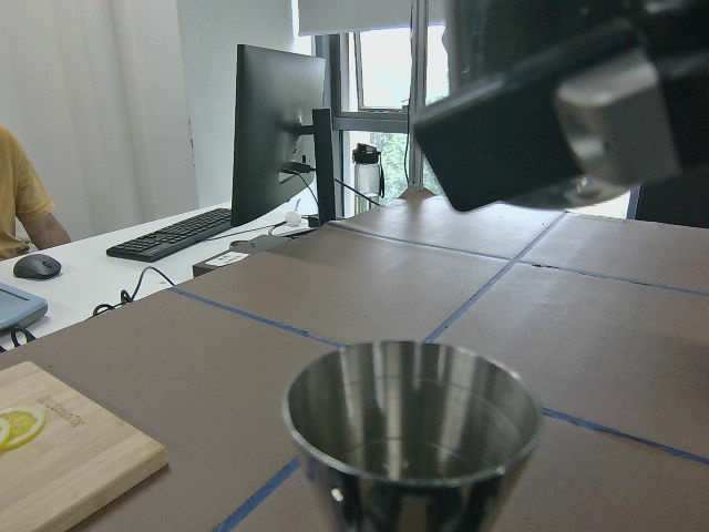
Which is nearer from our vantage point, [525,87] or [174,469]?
[525,87]

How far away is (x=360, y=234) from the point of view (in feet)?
3.404

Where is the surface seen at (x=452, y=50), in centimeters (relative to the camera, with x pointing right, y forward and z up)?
(2.0, 10.6, 4.5)

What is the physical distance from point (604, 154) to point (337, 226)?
1018 mm

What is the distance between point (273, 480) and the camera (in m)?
0.403

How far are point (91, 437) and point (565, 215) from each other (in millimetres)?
1041

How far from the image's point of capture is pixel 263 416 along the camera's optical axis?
481 millimetres

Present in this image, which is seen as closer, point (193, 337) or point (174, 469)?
point (174, 469)

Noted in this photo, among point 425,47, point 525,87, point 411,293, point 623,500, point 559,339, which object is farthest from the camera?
point 425,47

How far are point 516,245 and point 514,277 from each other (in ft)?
0.557

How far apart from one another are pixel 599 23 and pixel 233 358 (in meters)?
0.546

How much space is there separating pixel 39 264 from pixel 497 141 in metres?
1.235

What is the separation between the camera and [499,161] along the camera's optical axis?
9.3 cm

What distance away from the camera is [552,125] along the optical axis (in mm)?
86

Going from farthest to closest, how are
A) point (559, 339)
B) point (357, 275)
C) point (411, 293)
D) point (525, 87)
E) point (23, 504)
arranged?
point (357, 275) → point (411, 293) → point (559, 339) → point (23, 504) → point (525, 87)

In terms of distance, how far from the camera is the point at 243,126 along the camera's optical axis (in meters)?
0.901

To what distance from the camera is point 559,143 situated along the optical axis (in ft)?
0.287

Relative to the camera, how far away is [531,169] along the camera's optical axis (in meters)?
0.092

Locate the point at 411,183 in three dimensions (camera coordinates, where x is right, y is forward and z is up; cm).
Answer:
(14.9, 135.8, 22.5)

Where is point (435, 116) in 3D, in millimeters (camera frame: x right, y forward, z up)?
(15, 94, 28)

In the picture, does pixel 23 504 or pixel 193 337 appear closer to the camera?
pixel 23 504

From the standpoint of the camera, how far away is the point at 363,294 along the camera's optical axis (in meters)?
0.752

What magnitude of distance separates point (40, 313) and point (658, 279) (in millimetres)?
1025
